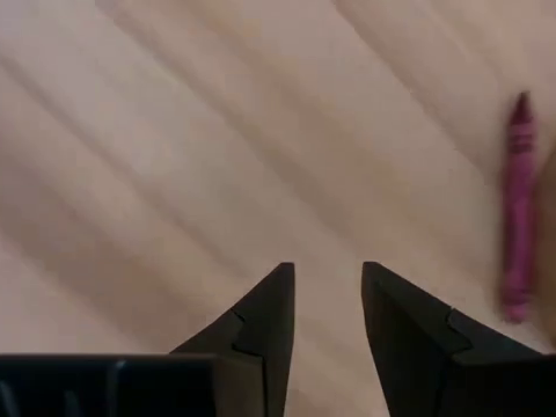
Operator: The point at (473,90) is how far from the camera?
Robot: About 14.2 cm.
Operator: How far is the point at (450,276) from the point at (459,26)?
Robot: About 9.8 cm.
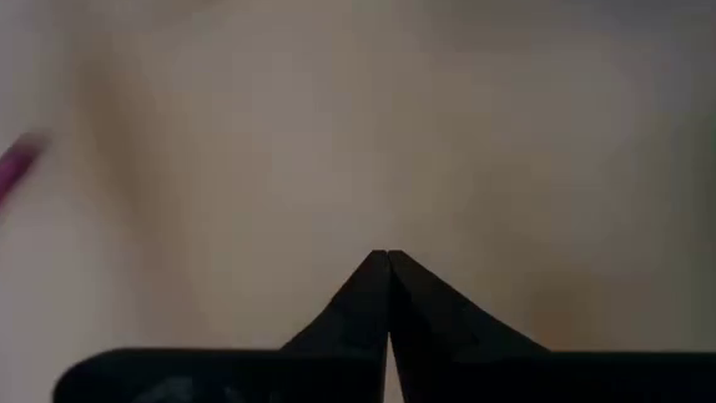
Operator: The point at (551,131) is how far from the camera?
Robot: About 13.6 cm.
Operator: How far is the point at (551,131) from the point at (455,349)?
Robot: About 10.3 cm.
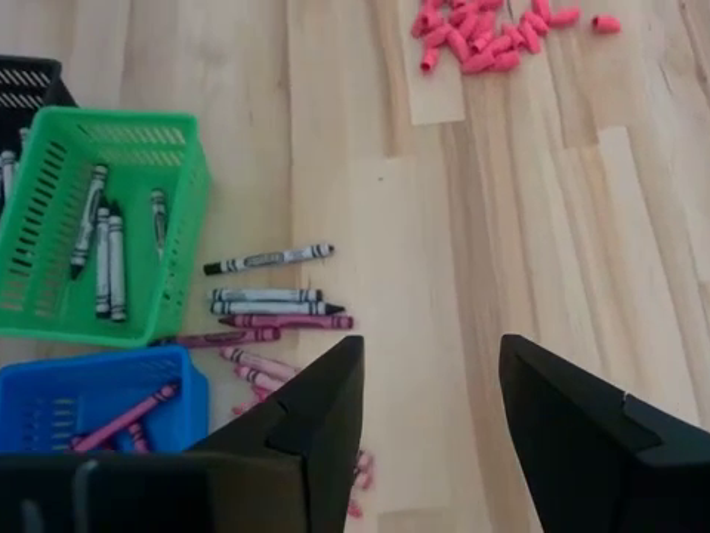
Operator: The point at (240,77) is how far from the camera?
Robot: About 39.4 cm.
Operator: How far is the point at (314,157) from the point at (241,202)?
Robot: About 6.3 cm.
